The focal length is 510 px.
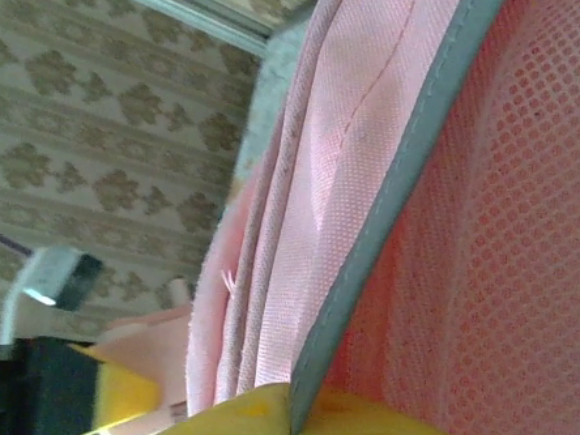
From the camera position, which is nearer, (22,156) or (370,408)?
(370,408)

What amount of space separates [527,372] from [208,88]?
2.676ft

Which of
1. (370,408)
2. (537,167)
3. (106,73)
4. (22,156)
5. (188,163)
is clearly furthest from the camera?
(188,163)

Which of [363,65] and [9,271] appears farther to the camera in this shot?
[9,271]

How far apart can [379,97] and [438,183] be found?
21mm

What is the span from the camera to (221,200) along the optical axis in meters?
0.880

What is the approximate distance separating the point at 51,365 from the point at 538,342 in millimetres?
264

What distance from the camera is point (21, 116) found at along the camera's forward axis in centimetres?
71.8

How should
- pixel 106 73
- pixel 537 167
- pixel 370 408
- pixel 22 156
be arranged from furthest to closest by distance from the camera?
1. pixel 106 73
2. pixel 22 156
3. pixel 537 167
4. pixel 370 408

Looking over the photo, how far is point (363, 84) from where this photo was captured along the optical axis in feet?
0.356

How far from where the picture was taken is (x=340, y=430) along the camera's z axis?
7.2 centimetres

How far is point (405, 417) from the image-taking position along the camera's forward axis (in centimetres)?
7.6

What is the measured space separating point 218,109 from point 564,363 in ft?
2.673

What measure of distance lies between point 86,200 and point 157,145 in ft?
0.460

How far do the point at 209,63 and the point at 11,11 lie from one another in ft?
0.986

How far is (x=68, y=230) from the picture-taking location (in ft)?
2.490

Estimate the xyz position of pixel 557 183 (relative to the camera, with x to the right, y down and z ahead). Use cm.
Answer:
(5.4, -0.7, 10.3)

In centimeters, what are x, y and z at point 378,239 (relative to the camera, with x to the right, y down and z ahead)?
(1.3, 0.3, 7.7)

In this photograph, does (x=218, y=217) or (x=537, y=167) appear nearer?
(x=537, y=167)

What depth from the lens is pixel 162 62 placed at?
81.7 cm

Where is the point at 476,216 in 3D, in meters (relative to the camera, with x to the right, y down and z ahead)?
(0.038, 0.000, 0.104)

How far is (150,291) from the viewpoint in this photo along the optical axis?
827 mm

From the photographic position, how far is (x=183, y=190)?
84.5 centimetres
